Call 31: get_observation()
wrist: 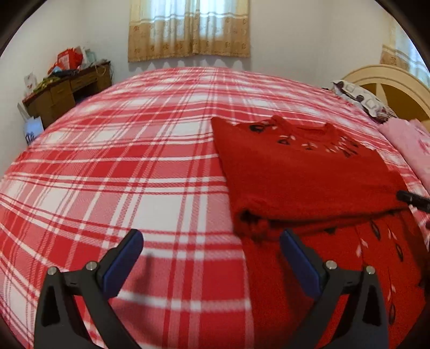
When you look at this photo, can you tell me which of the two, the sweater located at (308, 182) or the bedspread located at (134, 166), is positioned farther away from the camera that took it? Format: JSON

{"value": "bedspread"}

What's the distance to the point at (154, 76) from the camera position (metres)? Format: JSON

{"value_m": 0.729}

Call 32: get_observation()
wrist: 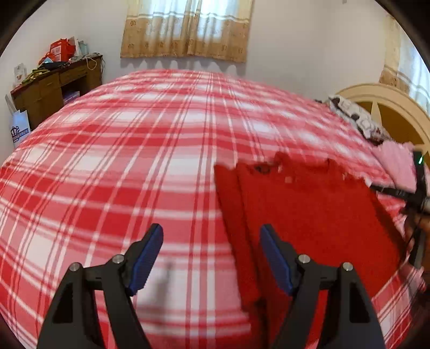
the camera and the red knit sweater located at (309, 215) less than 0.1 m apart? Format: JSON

{"value": false}

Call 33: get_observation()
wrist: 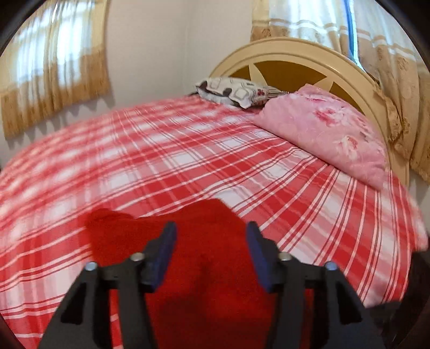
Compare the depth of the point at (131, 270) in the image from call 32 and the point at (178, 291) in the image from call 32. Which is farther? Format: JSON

{"value": "point at (178, 291) in the image from call 32"}

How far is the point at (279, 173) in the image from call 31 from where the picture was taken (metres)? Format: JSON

{"value_m": 0.147}

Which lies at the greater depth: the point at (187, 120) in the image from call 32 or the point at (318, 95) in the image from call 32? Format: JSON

{"value": "point at (318, 95) in the image from call 32"}

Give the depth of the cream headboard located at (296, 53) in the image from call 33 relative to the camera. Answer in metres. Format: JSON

{"value_m": 0.672}

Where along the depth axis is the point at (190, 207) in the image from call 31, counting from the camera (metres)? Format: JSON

{"value_m": 0.152}

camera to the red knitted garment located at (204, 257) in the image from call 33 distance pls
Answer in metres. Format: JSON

{"value_m": 0.192}

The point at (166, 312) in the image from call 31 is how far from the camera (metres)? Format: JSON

{"value_m": 0.085}

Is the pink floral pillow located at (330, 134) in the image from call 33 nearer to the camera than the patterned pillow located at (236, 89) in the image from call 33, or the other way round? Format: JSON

{"value": "pink floral pillow"}

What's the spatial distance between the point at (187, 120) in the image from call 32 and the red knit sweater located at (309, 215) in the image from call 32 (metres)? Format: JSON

{"value_m": 0.302}

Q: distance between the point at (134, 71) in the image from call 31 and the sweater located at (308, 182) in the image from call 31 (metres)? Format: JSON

{"value_m": 2.382}

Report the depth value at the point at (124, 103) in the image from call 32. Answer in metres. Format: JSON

{"value_m": 0.389}

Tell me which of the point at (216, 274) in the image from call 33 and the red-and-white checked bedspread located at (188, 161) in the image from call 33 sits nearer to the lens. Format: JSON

{"value": "point at (216, 274) in the image from call 33"}

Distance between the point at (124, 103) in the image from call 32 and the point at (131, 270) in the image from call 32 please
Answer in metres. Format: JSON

{"value_m": 0.473}

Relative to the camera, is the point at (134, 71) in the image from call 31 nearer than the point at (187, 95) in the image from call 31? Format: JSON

{"value": false}

